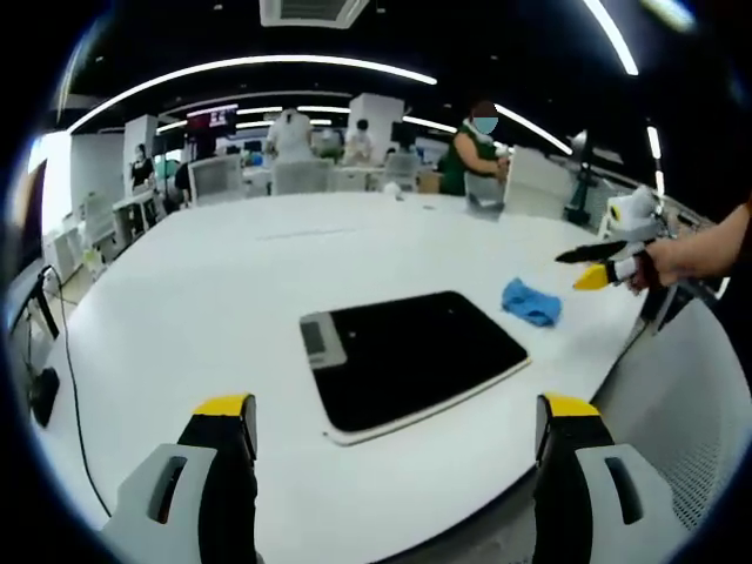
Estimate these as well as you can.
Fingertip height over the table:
3.1 in
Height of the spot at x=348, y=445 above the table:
0.0 in
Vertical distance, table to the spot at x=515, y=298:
0.7 in
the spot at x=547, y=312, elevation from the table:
0.7 in
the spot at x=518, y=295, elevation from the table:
0.9 in
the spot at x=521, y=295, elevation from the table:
0.9 in
